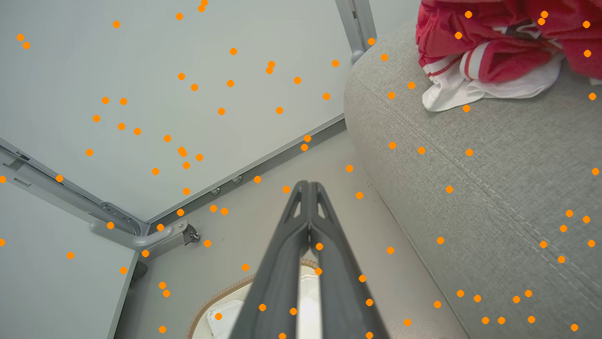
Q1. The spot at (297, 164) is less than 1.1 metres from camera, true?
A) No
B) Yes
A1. B)

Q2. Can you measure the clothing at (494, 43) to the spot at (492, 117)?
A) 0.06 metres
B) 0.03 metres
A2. A)

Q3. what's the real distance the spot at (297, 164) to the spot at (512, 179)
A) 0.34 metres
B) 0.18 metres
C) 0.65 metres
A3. C)

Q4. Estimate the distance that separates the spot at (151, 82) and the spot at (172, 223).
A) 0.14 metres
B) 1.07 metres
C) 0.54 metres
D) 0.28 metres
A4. C)

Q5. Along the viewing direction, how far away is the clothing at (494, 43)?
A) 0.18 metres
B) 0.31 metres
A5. A)

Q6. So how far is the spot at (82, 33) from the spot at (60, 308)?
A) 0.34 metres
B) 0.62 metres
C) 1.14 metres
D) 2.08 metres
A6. B)

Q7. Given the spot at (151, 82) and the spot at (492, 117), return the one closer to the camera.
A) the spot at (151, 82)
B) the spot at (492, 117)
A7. B)

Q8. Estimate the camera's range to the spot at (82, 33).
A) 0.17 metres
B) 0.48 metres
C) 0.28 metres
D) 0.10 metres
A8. B)

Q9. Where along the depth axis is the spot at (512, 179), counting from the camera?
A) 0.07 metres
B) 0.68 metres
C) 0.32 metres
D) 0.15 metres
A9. D)

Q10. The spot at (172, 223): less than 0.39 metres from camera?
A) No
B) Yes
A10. A)

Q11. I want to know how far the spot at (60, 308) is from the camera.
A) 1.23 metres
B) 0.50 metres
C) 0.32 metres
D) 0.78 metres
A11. B)

